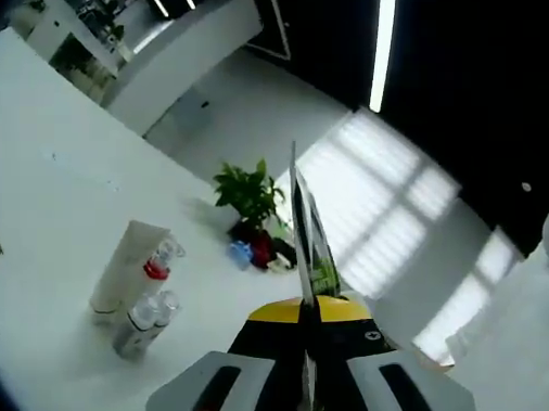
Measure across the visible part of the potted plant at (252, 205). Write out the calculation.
Physical span: about 34.0 cm
Edge pixels: (234, 166), (263, 228)
Span in the image = sqrt((263 - 234)^2 + (228 - 166)^2) = 68 px
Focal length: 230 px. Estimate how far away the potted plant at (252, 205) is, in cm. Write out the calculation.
Distance from the camera = focal length * physical span / span in the image = 230 * 34.0 / 68 = 115.0 cm
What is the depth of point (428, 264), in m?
2.081
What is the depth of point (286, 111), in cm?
277.3
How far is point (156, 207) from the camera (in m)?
0.627
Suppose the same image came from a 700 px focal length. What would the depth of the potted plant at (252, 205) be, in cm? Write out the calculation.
Distance from the camera = focal length * physical span / span in the image = 700 * 34.0 / 68 = 350.0 cm
